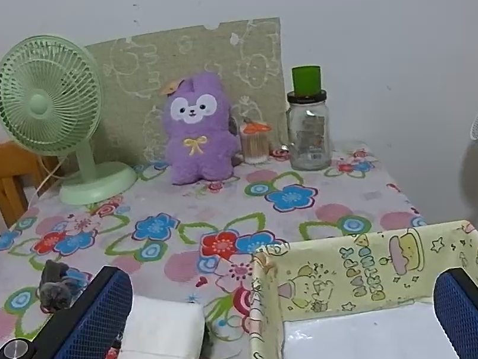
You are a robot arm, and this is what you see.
Which way, left or right, should the folded white cloth located at (x=162, y=339) be dragged across the image to reach the grey drawstring pouch?
left
which direction does the purple plush toy need to be dragged to reach the green fan, right or left?
left
Horizontal position check: is the purple plush toy right or left of the yellow fabric box located at (x=395, y=330) in the image?
left
With respect to the green lid, is the yellow fabric box located at (x=395, y=330) on the right or the left as seen in the photo?
right
Given the yellow fabric box located at (x=395, y=330), is the green fan down or up from it in the picture?
up
The green fan is where the yellow fabric box located at (x=395, y=330) needs to go. Does it have to move closer to the camera or farther from the camera?
farther
